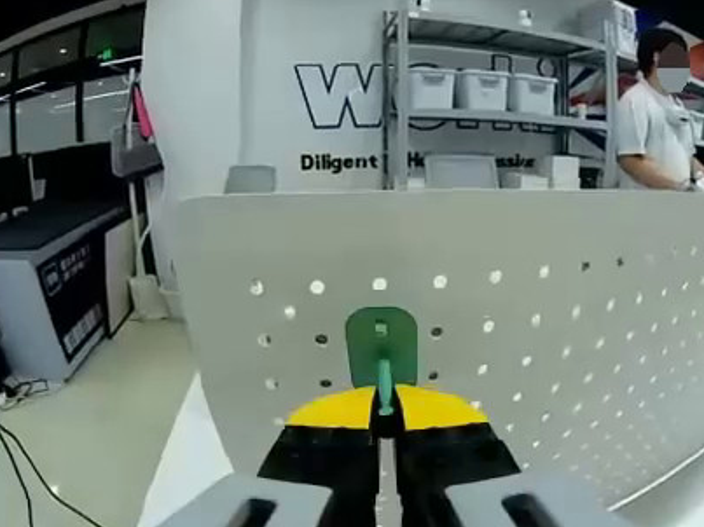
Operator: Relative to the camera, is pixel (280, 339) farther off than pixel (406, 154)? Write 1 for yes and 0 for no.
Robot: 0
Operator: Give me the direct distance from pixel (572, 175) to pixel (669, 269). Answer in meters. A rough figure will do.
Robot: 2.41
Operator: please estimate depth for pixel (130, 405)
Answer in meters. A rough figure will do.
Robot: 1.47
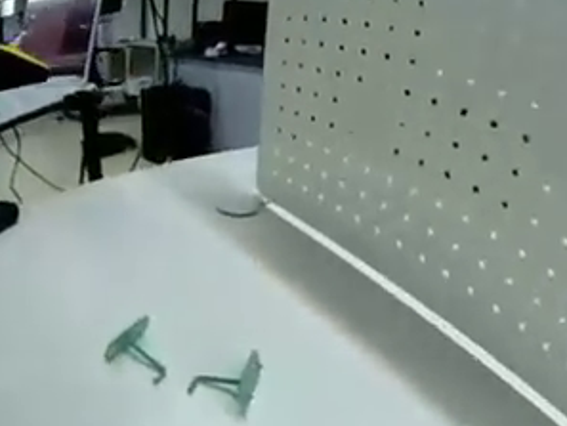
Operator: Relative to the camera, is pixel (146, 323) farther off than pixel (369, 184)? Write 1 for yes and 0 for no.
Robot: 0
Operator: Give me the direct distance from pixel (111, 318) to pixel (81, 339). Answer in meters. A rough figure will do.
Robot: 0.03
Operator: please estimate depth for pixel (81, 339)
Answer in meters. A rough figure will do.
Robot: 0.27
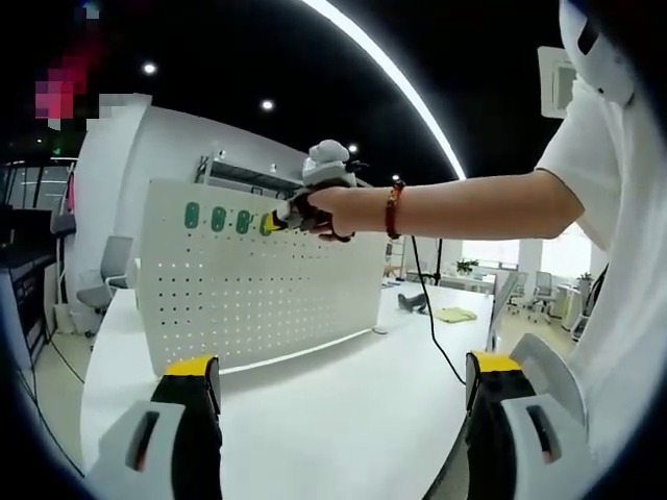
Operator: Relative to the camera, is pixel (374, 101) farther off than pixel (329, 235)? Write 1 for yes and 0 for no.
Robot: 1
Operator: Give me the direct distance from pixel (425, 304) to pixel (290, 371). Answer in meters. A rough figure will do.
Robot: 0.84
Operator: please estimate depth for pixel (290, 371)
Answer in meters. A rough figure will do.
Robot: 0.44
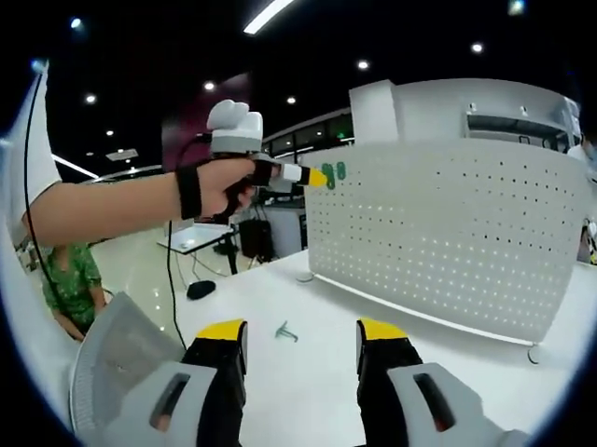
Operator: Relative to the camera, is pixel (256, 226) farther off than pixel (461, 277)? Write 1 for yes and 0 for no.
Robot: 1
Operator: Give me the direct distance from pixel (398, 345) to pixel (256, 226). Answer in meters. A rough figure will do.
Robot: 2.74
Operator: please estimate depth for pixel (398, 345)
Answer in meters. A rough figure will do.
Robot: 0.07
